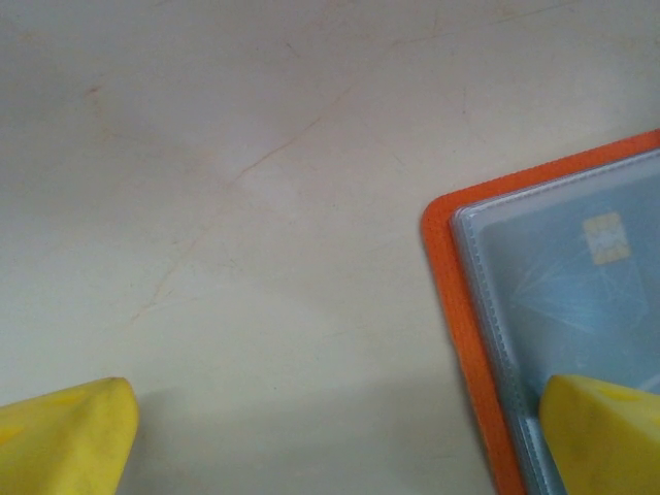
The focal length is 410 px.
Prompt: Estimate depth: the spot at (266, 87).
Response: about 10.3 cm

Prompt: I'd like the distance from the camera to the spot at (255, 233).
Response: about 10.4 cm

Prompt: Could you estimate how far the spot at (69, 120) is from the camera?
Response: about 10.5 cm

